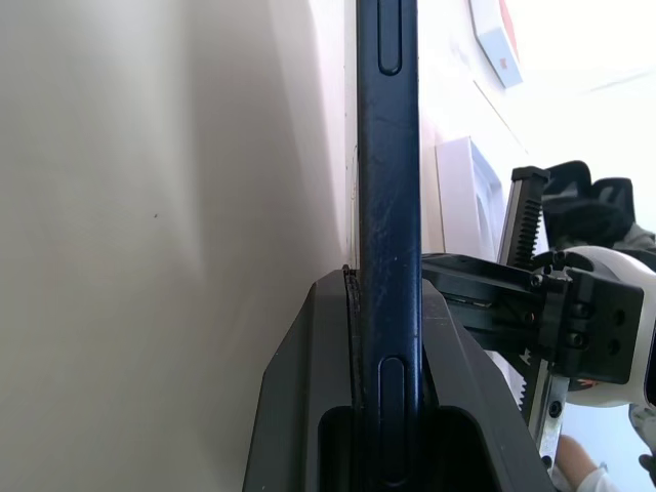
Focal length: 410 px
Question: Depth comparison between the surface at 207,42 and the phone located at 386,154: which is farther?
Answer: surface at 207,42

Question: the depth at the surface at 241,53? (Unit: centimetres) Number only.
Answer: 13.6

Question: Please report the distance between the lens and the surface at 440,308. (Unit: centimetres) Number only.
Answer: 7.6

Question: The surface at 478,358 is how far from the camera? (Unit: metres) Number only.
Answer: 0.069

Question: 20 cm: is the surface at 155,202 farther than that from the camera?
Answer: Nope

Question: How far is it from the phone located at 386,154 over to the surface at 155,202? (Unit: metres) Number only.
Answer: 0.063

